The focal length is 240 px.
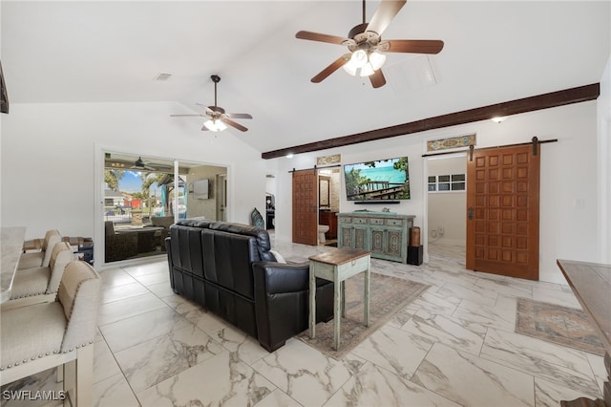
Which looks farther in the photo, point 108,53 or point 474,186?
point 474,186

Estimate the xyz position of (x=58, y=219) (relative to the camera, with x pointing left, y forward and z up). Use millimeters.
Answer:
(3985, 3924, -254)

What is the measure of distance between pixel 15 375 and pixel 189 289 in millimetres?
1795

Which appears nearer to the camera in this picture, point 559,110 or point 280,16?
point 280,16

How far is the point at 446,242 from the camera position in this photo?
6.51m

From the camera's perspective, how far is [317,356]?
192 cm

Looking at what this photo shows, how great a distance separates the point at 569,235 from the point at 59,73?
23.0 ft

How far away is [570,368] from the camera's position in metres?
1.80

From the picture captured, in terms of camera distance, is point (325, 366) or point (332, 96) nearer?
point (325, 366)

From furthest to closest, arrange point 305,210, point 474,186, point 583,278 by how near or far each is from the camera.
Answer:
point 305,210
point 474,186
point 583,278

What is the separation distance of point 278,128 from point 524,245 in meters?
5.02

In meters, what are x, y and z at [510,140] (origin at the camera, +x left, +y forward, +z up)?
(-3.31, 3.92, 1.01)

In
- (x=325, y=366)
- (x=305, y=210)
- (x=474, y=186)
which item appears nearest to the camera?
(x=325, y=366)

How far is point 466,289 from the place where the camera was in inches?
134

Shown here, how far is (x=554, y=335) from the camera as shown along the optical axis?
7.28 ft

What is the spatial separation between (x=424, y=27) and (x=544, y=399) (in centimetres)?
338

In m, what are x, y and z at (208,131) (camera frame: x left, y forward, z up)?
(2.31, 5.79, 1.72)

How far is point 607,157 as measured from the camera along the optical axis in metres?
2.91

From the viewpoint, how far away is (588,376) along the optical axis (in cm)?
171

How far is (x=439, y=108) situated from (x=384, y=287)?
289 centimetres

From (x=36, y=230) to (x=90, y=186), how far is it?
940 millimetres

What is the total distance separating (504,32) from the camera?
2.56 m

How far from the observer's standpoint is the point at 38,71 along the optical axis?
2703mm
